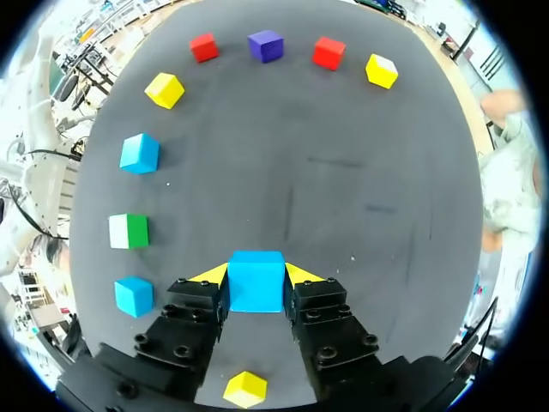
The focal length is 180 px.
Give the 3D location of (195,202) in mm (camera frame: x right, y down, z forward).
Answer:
(-59, 3, 151)

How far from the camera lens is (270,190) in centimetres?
14.7

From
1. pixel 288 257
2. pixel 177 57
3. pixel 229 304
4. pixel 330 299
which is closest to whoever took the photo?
pixel 330 299

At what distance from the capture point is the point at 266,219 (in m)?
0.14

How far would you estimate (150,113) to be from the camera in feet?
0.57

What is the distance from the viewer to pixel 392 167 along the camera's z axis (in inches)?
5.55

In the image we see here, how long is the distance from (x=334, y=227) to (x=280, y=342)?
11.5 cm

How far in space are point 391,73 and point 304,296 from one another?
0.770 ft

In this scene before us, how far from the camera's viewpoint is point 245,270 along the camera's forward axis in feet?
0.28

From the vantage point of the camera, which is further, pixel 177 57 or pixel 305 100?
pixel 177 57

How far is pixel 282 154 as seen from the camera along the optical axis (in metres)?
0.15

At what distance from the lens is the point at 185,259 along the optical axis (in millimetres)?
144

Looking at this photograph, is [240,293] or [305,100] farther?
[305,100]

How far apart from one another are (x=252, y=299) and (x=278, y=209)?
0.252 feet

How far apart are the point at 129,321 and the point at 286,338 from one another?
0.19m

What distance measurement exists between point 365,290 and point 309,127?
0.16m

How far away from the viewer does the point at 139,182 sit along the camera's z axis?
16.0 cm

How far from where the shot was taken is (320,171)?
146 millimetres

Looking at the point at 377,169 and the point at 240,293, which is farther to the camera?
the point at 377,169

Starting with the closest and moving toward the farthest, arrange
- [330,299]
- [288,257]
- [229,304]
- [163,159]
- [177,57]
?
[330,299]
[229,304]
[288,257]
[163,159]
[177,57]

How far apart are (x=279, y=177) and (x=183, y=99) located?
0.14m

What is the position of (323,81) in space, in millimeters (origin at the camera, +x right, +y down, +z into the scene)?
(67, -131, 160)

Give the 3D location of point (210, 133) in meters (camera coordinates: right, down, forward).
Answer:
(-0.050, -0.063, 0.160)
